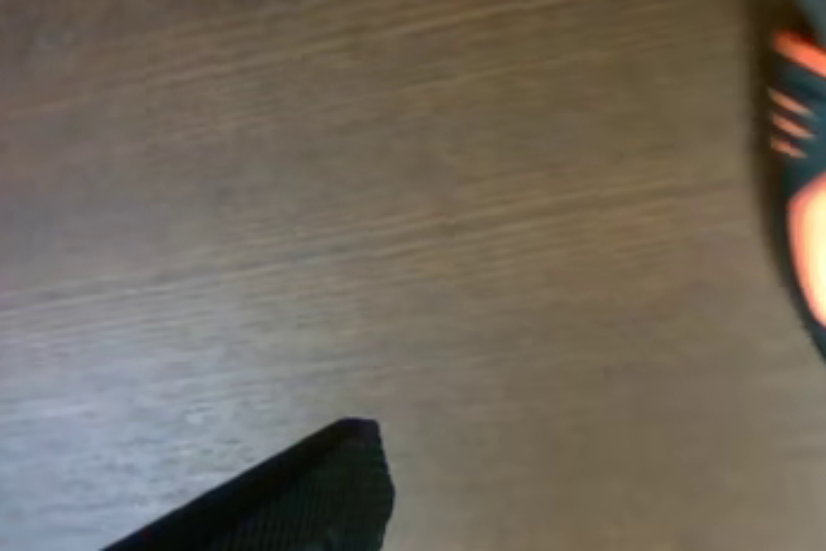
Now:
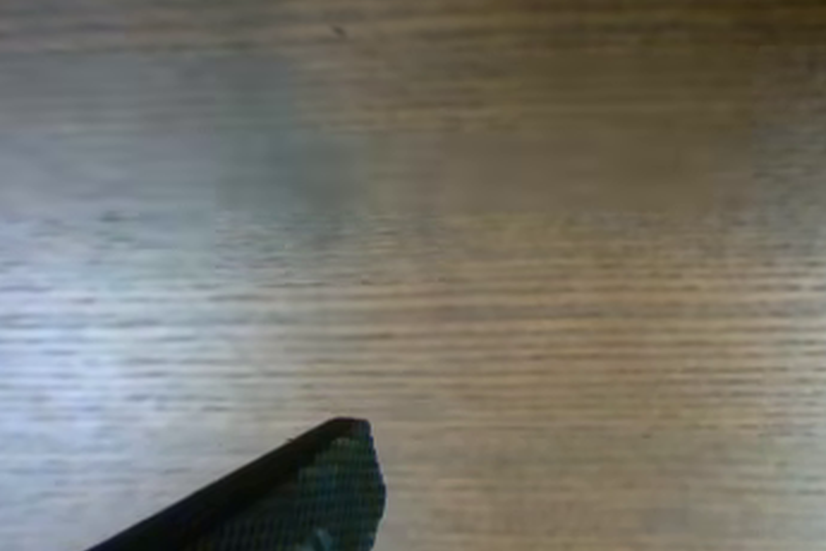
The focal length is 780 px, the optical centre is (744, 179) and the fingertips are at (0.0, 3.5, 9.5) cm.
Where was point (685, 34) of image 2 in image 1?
[574, 9]
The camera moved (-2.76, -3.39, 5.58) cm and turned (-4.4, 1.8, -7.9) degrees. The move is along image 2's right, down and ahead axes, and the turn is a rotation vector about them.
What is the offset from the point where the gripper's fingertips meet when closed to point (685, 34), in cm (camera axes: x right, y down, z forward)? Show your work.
In image 1: (574, 9)
Lens distortion: small
Corrected for the turn = (574, 9) rotated by (4.4, -1.8, 7.9) degrees = (574, -81)
Shift in y = -81 − 34 = -115 px
Pixels from centre = -81 − 179 = -260 px
Depth = (focal length × move down − pixels from centre × move ahead) / shift = (780 × (-3.39) − (-260) × 5.58) / (-115) = (-2644.2 − (-1450.8)) / (-115) = -1193.4 / (-115) = 10.4 cm
Right of the camera = (x − centre x) × depth / focal length = (685 − 744) × 10.4 / 780 = -0.8 cm
Down from the camera = (y − centre y) × depth / focal length = (34 − 179) × 10.4 / 780 = -1.9 cm
From the fingertips = (right, down, depth) − fingertips = (-0.8, -1.9, 10.4) − (0.0, 3.5, 9.5) = (-0.8, -5.4, 0.9) cm
Is that point where the fingertips would close? no
